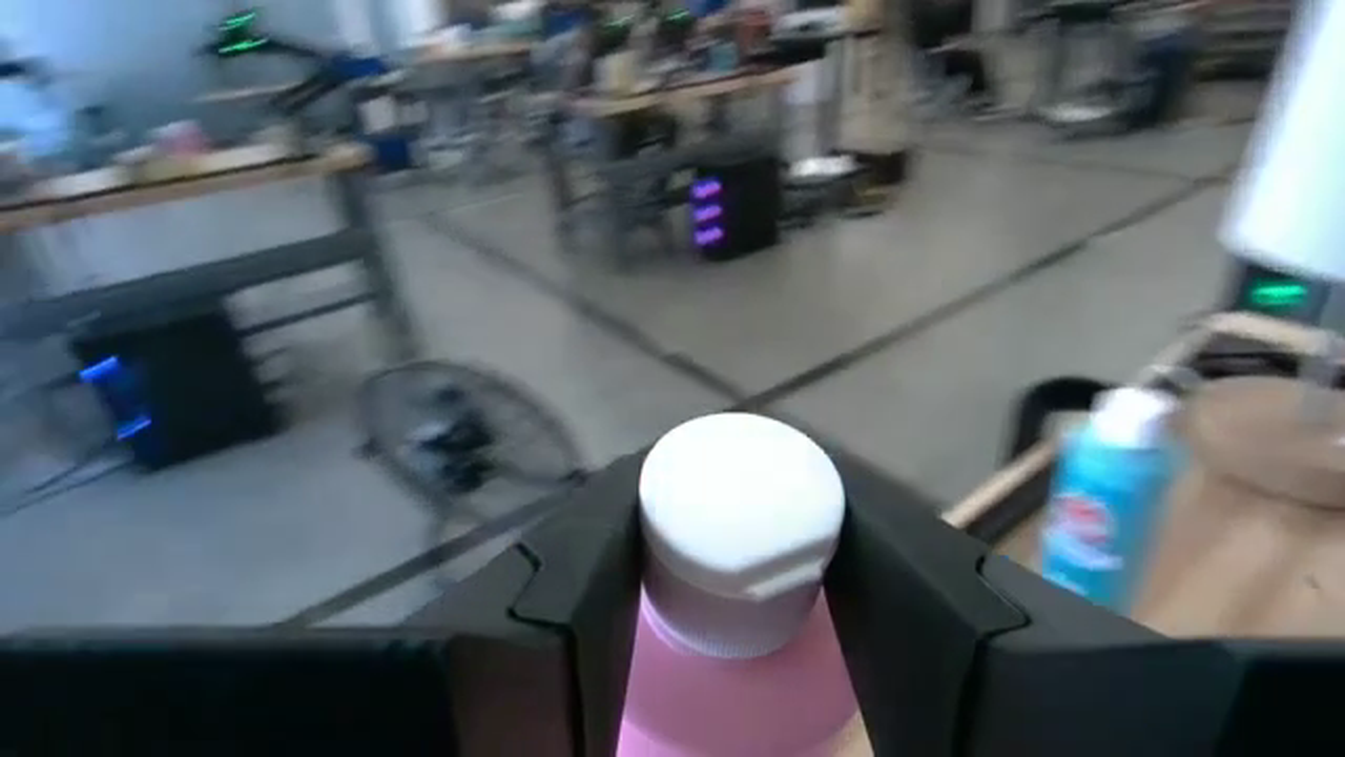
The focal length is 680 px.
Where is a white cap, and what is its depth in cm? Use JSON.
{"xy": [740, 480], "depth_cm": 8.9}
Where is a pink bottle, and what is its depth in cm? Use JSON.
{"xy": [740, 692], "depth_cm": 9.5}
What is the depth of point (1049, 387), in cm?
58.7
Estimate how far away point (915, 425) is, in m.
2.14
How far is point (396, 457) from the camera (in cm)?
156.3
